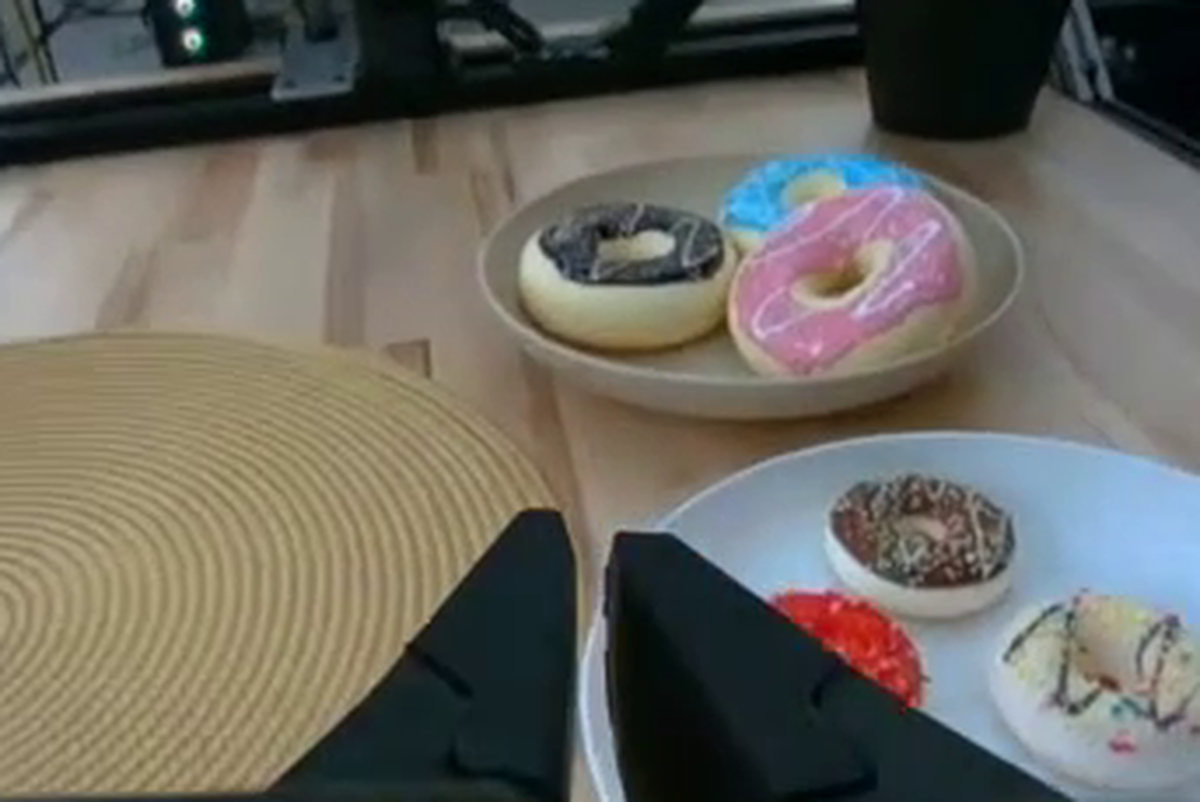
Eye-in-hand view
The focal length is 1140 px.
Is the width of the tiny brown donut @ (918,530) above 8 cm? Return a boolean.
false
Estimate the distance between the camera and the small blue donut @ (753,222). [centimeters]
43.7 cm
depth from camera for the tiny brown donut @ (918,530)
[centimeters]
30.1 cm
